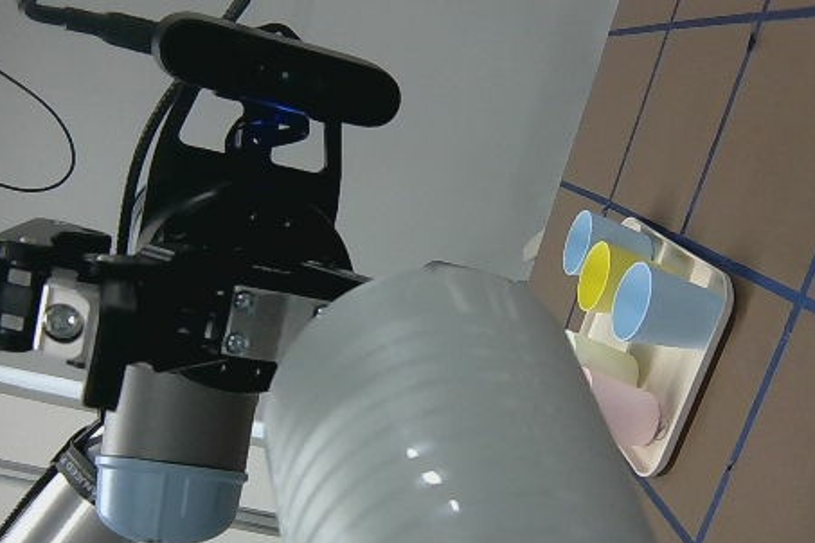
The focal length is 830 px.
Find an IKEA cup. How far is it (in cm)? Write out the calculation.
Position in the image: (661, 308)
Opposite edges: (616, 295), (711, 334)
Size in pixels = sqrt((711 - 616)^2 + (334 - 295)^2) = 103 px
Actual size: about 9.5 cm
Depth = focal length * actual size / size in pixels = 830 * 9.5 / 103 = 76.6 cm
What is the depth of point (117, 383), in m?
0.214
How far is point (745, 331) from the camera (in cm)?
73.6
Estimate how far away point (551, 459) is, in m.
0.139
